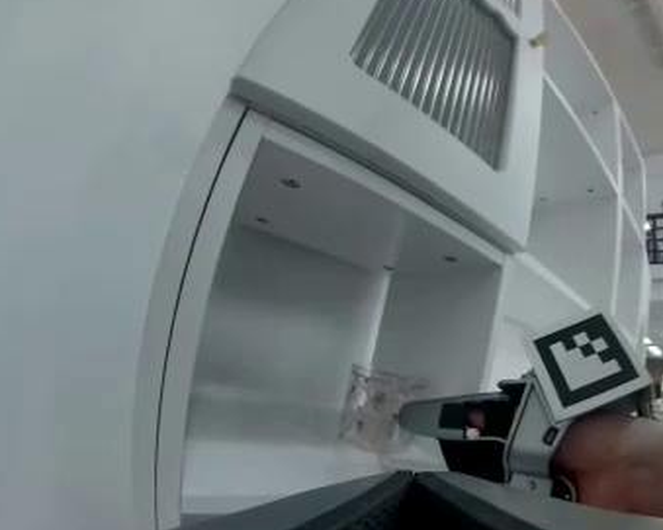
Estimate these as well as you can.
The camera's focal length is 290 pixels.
Looking at the cup located at 376,407 and the point at 656,145, the one further back is the point at 656,145.
The point at 309,261 lies at roughly 45.0 cm from the camera.
The camera sees the point at 411,175 at a depth of 22.6 cm.
The distance from the camera to the point at 462,505 is 6.1 cm.
